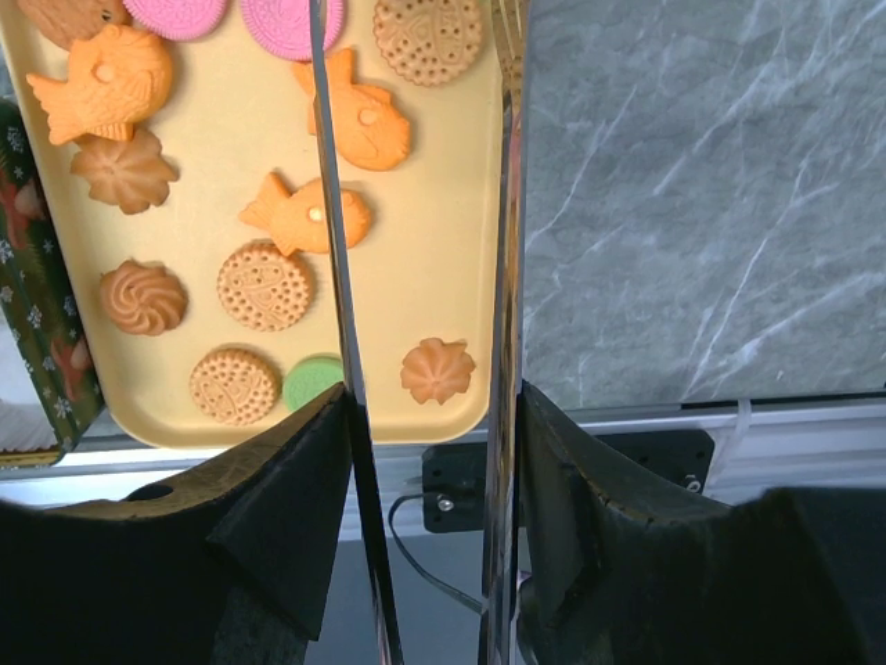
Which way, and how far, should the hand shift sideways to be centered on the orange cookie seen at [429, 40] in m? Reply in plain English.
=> The TCP must translate sideways to align with the orange cookie seen at [429, 40], by 0.007 m to the left.
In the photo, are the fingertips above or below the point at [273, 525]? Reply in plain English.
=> In the photo, the fingertips are above the point at [273, 525].
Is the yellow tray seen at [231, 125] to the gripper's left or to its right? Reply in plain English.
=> The side of the gripper that the yellow tray seen at [231, 125] is on is the left.
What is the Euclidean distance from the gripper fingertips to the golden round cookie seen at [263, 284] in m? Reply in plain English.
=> The distance separating the golden round cookie seen at [263, 284] from the fingertips is 0.170 m.
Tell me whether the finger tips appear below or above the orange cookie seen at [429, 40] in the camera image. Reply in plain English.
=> The finger tips appear below the orange cookie seen at [429, 40] in the camera image.
